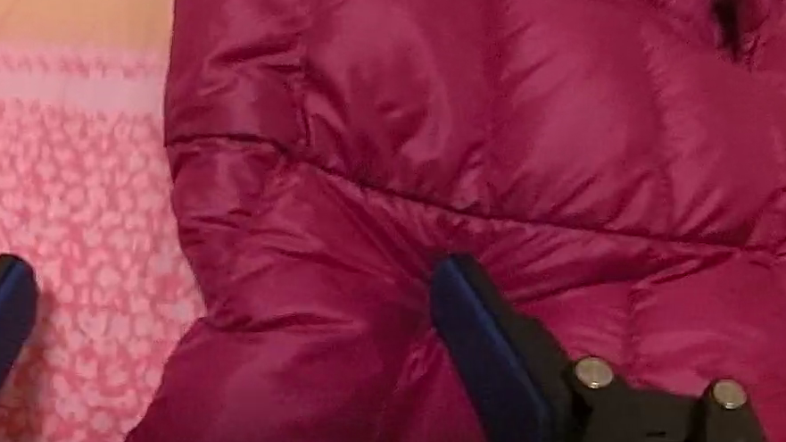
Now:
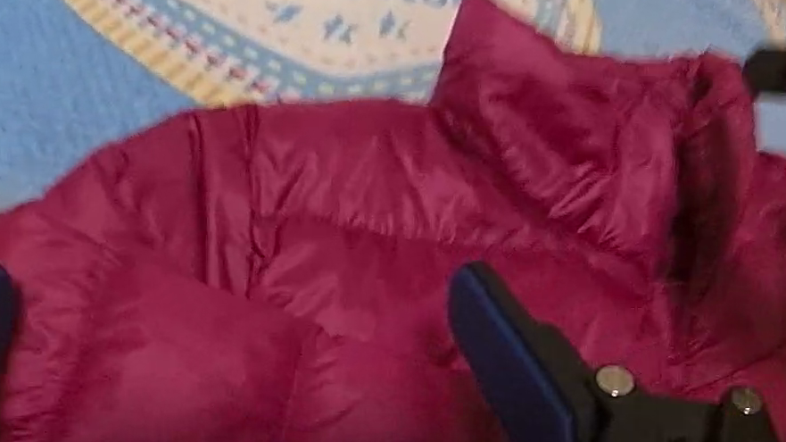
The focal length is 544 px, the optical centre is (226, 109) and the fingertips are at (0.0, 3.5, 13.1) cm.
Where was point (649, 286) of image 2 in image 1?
[707, 42]
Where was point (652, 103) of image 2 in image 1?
out of view
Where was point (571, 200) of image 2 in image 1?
out of view
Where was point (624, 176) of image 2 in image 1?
out of view
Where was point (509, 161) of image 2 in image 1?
out of view
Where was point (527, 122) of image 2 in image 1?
out of view
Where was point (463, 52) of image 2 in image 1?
out of view
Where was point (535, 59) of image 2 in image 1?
out of view
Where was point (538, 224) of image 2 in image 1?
out of view
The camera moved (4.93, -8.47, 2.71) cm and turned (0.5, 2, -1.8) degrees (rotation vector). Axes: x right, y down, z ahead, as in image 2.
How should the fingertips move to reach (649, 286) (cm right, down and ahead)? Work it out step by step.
In image 1: (707, 42)
Lens distortion: too large to triangulate
Estimated depth ~ 14.1 cm
Right of the camera ~ 15.0 cm
Down from the camera ~ 6.2 cm
Offset = (right, down, depth) - fingertips = (15.0, 6.2, 14.1) - (0.0, 3.5, 13.1) = (15.0, 2.7, 1.0) cm
Is that point where the fingertips would close? no
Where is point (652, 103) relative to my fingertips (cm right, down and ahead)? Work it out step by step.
In image 1: out of view, so can't triangulate
Estimated depth ~ 16.9 cm
Right of the camera ~ 17.1 cm
Down from the camera ~ -0.2 cm
Offset = (right, down, depth) - fingertips = (17.1, -0.2, 16.9) - (0.0, 3.5, 13.1) = (17.1, -3.7, 3.8) cm
Is that point where the fingertips would close? no
